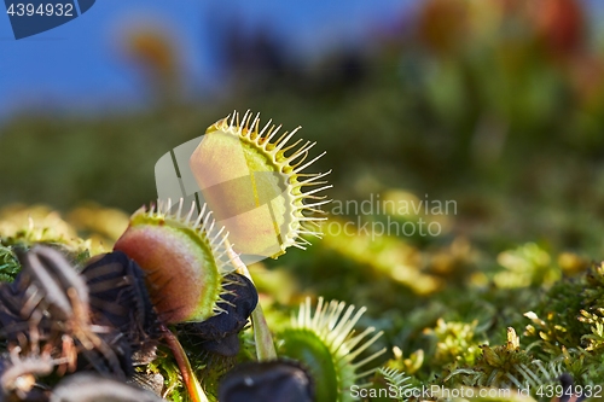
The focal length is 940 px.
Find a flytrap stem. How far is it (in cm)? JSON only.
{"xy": [255, 315], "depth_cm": 15.9}
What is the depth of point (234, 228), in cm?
15.7
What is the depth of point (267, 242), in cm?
15.7
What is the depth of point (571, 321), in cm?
16.9
